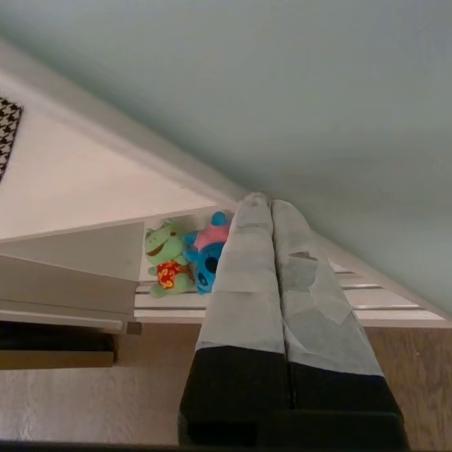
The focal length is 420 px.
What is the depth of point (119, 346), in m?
1.225
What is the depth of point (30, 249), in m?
0.879
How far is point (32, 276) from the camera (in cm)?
89.3
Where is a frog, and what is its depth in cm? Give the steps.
Pixel: (165, 237)
Edges: (159, 227), (173, 294)
Size in the image = √((173 - 159)² + (294 - 227)²) = 68 px
Real size ≈ 16.7 cm
Depth = focal length × real size / size in the image = 420 × 16.7 / 68 = 103.1 cm
